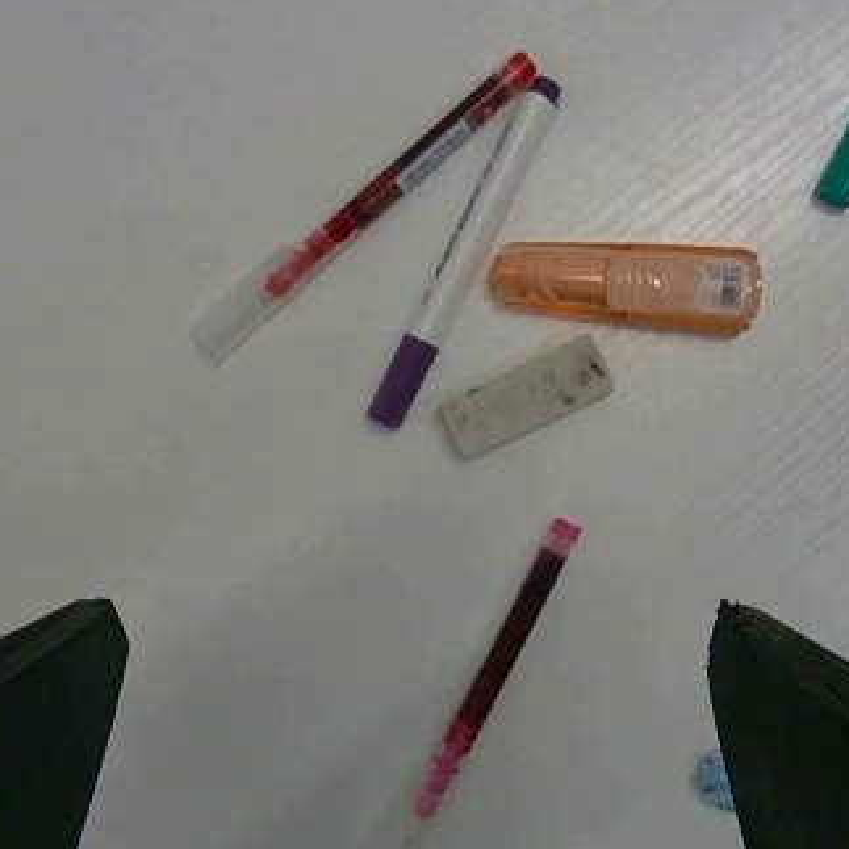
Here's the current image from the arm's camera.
If you push the pink marker near (561, 540) sideways from its left side, as seen from the camera, does it move away from the gripper or toward the gripper? -> away from the gripper
If the photo were rotated 90 degrees clockwise, which would be further right: the pink marker near (561, 540) or the small beige eraser near (566, 377)? -> the small beige eraser
